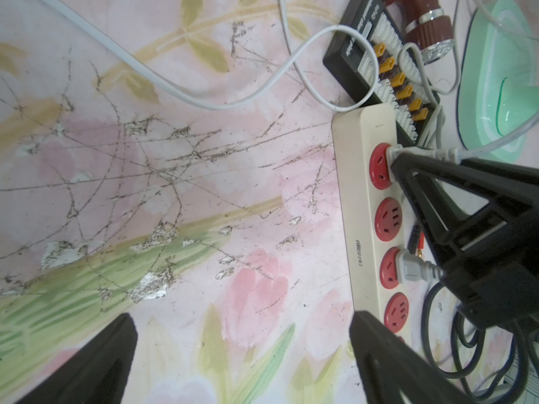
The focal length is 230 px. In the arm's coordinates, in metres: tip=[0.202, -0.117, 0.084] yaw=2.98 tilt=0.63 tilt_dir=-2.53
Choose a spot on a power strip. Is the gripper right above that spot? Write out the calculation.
Power strip: pixel (363, 128)
Going straight down, the gripper lands at: (198, 270)
Error right in the image ~ 0.126 m
Error up in the image ~ 0.097 m
Image right, in the arm's axes = (cos(yaw), sin(yaw)) = (cos(2.98), sin(2.98)) = (-0.987, 0.161)
Image up, in the arm's axes = (-sin(yaw), cos(yaw)) = (-0.161, -0.987)
Move = error right * image right + error up * image up = 0.126 * (-0.987, 0.161) + 0.097 * (-0.161, -0.987) = (-0.140, -0.075) m
Target = tip + move = (0.202, -0.117) + (-0.140, -0.075) = (0.062, -0.192) m
Distance to move = sqrt((-0.140)**2 + (-0.075)**2) = 0.159 m
Lined up (within 0.02 m)? 0.159 >= 0.02, so no
